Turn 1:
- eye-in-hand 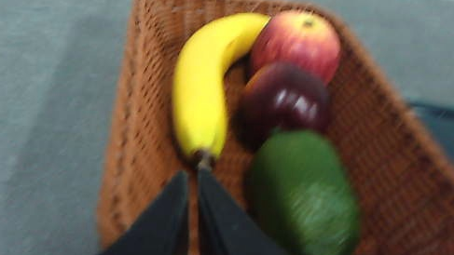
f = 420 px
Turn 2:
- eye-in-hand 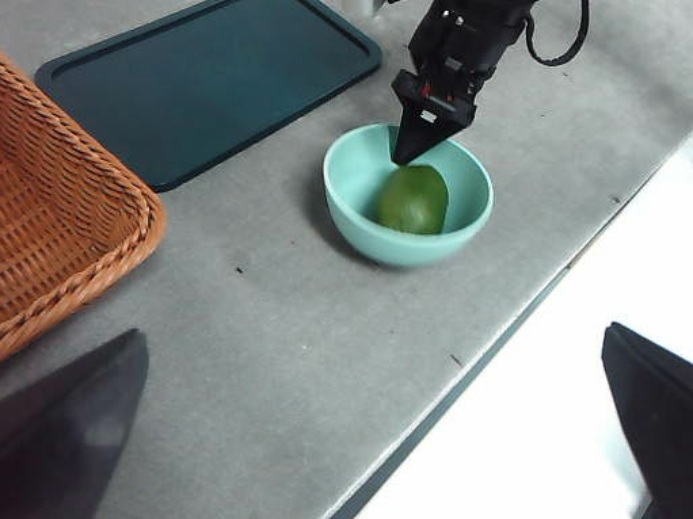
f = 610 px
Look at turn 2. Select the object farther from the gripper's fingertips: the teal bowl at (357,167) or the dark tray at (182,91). dark tray
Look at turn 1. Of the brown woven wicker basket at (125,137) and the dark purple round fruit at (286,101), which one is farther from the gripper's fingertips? dark purple round fruit
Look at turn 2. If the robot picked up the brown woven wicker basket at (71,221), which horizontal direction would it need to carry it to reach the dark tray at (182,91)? right
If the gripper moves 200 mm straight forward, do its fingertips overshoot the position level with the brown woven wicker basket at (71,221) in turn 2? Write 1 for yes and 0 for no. 0
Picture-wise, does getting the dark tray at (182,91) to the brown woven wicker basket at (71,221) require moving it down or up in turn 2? down
